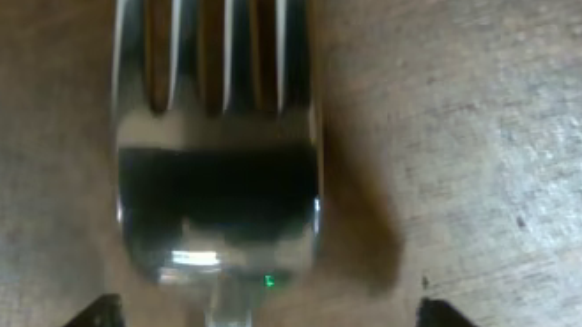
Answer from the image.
L/R offset to the metal fork at (220, 179) = Left 0.6 cm.
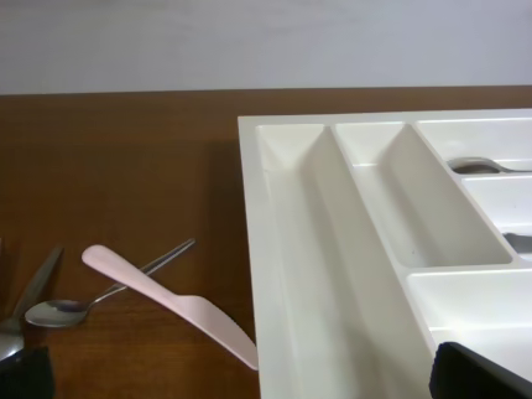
L/R offset to the tray at (276, 285) = Right 2.0 cm.
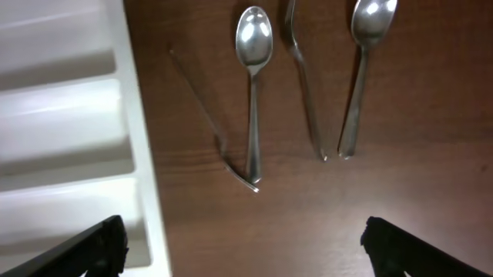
L/R offset to the fork at (197, 98) = Left 5.7 cm.
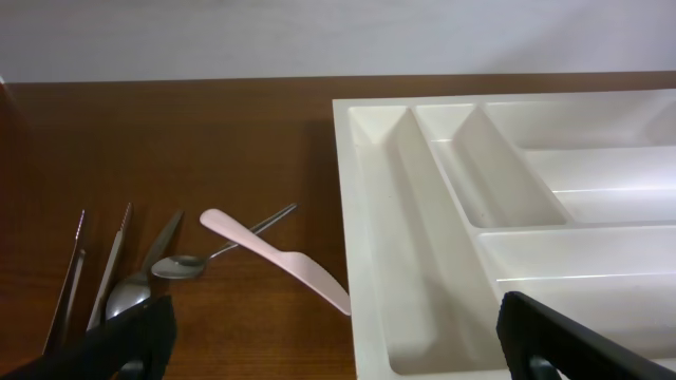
L/R offset to the pink plastic knife at (276, 260) = Left 5.4 cm.
